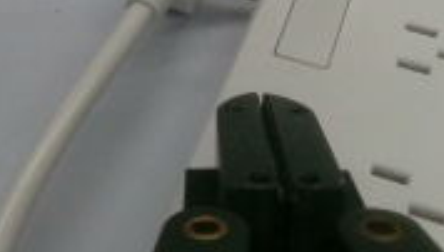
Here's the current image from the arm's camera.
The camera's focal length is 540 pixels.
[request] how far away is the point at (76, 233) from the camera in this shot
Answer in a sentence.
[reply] Relative to the camera, the point at (76, 233) sits at a depth of 13.7 centimeters.
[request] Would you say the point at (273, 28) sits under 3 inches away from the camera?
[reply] No
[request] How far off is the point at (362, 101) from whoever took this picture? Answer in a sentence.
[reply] The range from the camera to the point at (362, 101) is 12.9 centimeters.
